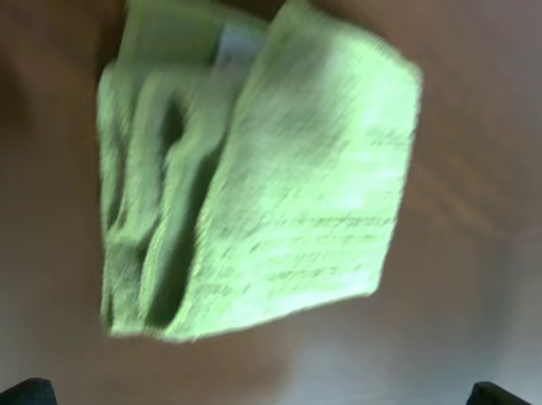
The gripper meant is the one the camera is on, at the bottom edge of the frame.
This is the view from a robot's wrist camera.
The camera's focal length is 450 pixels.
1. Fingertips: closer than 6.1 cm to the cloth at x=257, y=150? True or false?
false
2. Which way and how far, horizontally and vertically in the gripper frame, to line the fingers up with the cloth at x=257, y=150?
right by 0.1 cm, then up by 3.6 cm
